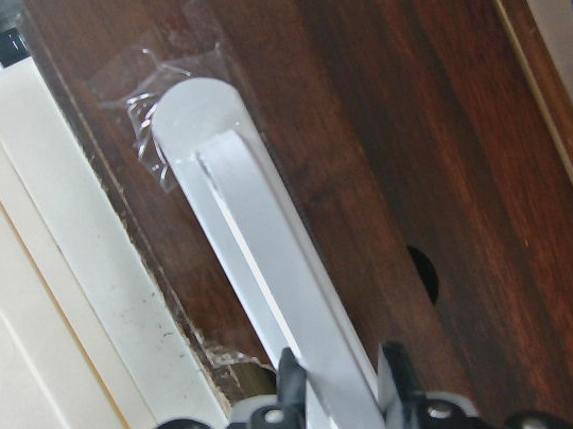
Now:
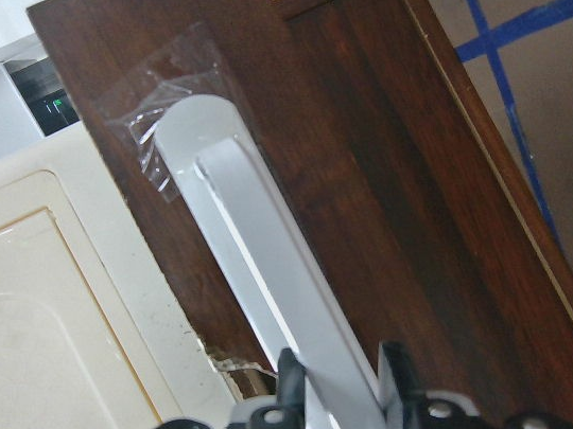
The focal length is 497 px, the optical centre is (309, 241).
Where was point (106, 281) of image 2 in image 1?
[64, 270]
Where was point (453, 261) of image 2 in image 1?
[499, 252]
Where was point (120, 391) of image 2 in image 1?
[85, 404]
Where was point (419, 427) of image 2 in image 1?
on the gripper
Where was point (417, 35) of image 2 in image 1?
out of view
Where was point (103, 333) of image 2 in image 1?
[62, 334]
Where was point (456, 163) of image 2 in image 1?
[510, 129]
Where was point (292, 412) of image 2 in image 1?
on the gripper
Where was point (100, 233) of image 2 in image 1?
[54, 209]
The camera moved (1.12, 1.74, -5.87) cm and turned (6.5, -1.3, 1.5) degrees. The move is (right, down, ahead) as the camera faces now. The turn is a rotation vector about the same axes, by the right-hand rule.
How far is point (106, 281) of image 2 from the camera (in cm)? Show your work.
In image 1: (64, 270)
Lens distortion: small
With the camera's turn undone = (64, 270) rotated by (-6.5, 1.3, -1.5) degrees = (76, 333)
Parallax in y = 333 - 281 = 52 px
Pixels from centre = 333 - 241 = 92 px
Depth = (focal length × move down - pixels from centre × move ahead) / parallax = (497 × 1.74 - 92 × (-5.87)) / 52 = (864.78 - (-540.04)) / 52 = 1404.82 / 52 = 27.0 cm
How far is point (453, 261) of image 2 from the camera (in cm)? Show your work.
In image 1: (499, 252)
Lens distortion: small
With the camera's turn undone = (499, 252) rotated by (-6.5, 1.3, -1.5) degrees = (515, 304)
Parallax in x = 515 - 453 = 62 px
Pixels from centre = 515 - 309 = 206 px
Depth = (focal length × move right - pixels from centre × move ahead) / parallax = (497 × 1.12 - 206 × (-5.87)) / 62 = (556.64 - (-1209.22)) / 62 = 1765.86 / 62 = 28.5 cm
